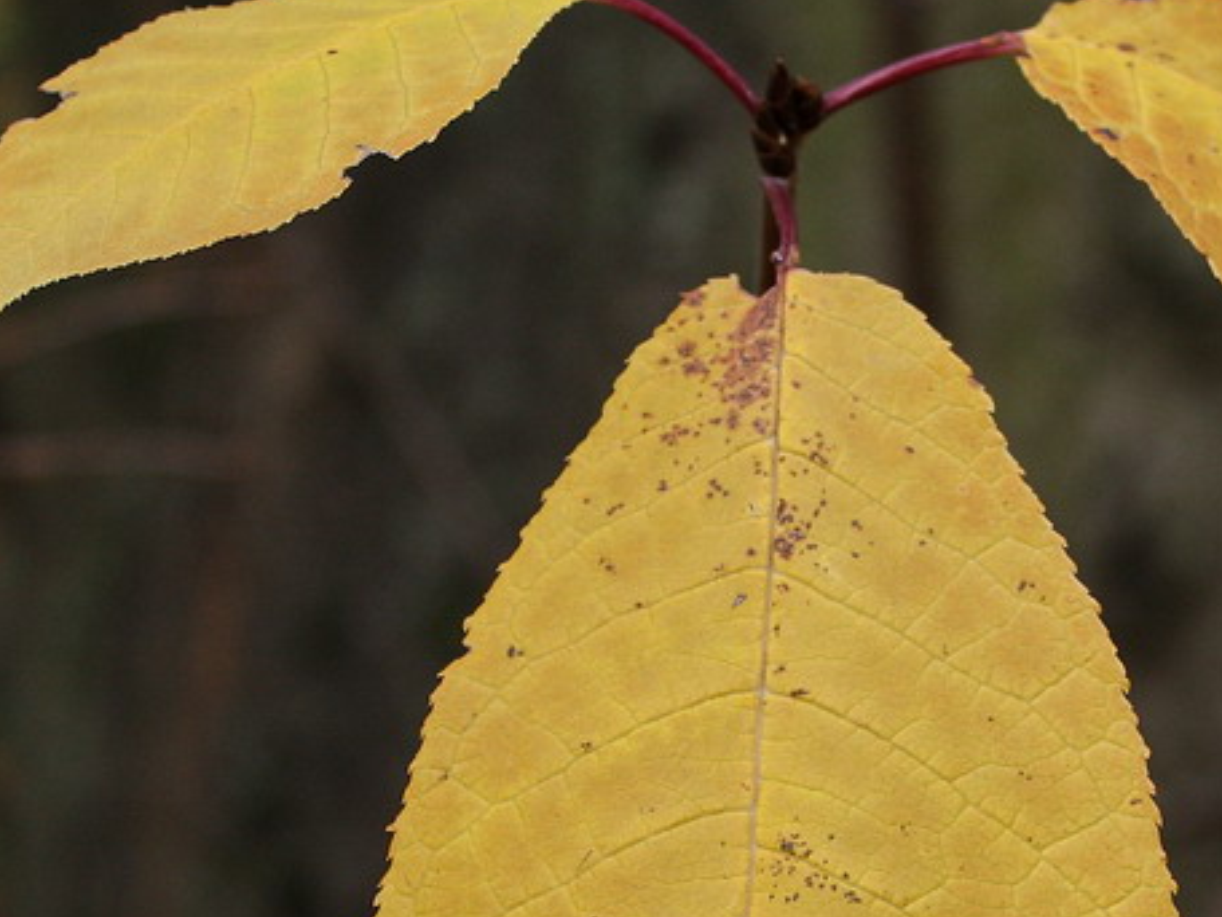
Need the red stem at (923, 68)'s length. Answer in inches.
0.5 in
